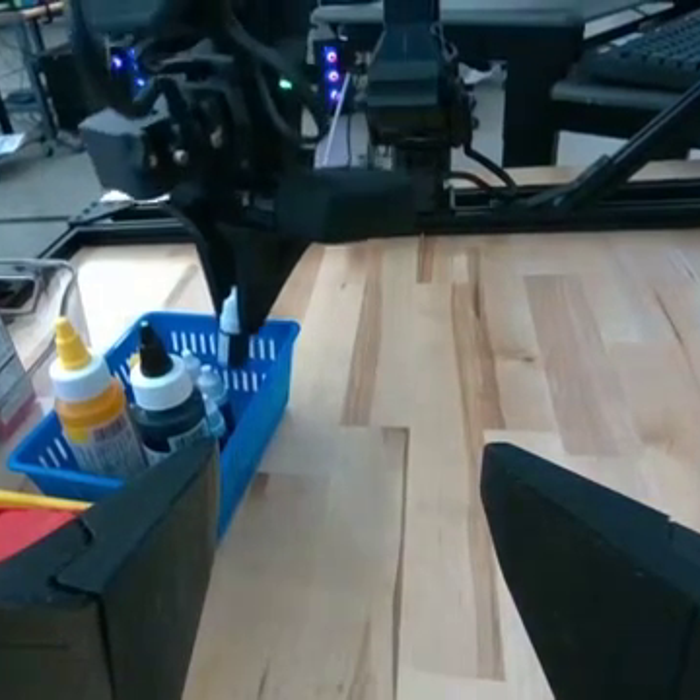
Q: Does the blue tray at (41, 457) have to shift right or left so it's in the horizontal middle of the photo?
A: right
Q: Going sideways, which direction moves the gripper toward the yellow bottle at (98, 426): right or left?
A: left
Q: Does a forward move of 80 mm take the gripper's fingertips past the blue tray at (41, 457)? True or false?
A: false
